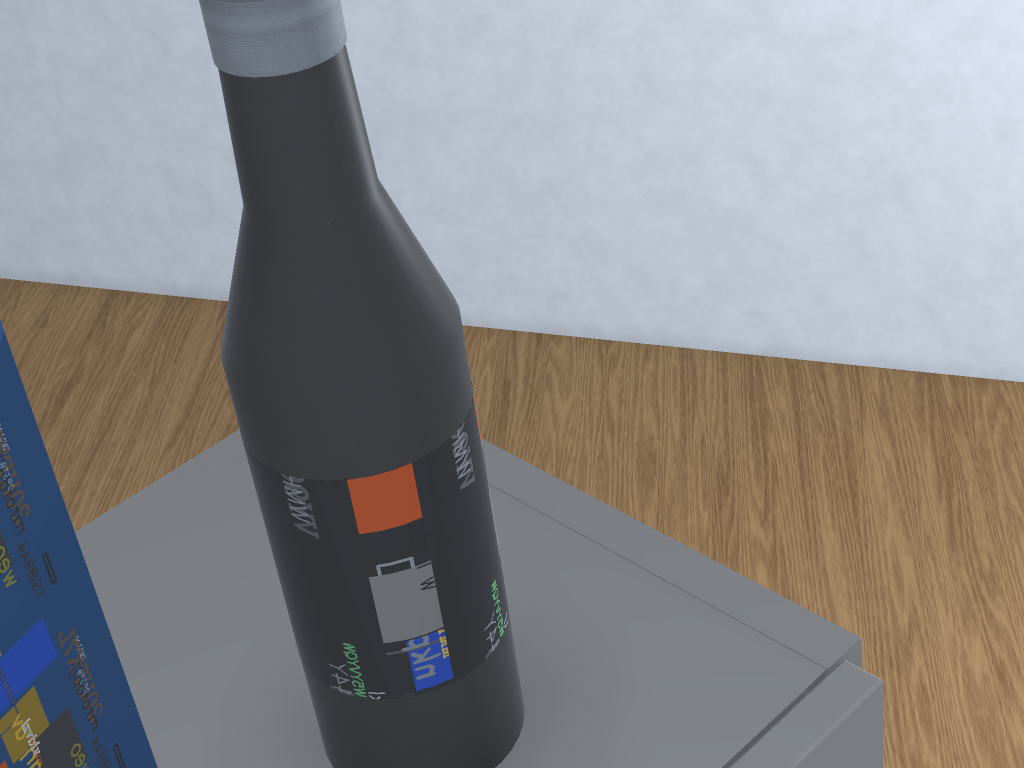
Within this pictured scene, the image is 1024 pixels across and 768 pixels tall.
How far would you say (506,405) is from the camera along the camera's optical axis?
131.00 inches

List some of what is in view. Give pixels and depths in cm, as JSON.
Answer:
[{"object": "bottle", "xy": [357, 414], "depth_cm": 39.5}]

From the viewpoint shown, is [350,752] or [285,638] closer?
[350,752]

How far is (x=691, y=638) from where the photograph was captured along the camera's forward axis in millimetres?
510

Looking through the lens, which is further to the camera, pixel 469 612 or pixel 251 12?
pixel 469 612

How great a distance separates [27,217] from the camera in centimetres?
383.8

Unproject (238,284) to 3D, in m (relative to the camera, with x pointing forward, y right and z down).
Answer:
(0.397, -0.064, -0.023)

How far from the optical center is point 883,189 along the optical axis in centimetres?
305.4

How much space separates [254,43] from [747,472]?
2766 millimetres

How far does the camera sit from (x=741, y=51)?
9.810ft

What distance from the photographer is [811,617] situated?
0.510 m

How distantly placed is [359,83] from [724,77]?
738 millimetres

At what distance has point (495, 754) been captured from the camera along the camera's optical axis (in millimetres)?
475

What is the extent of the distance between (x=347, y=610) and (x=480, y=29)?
2808mm

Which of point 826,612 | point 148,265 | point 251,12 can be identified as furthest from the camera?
point 148,265

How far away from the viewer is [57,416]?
3.483 m

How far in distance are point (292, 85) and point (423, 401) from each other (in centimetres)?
8.3

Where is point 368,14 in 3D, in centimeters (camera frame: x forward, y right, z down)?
(321.0, -27.4, -70.4)
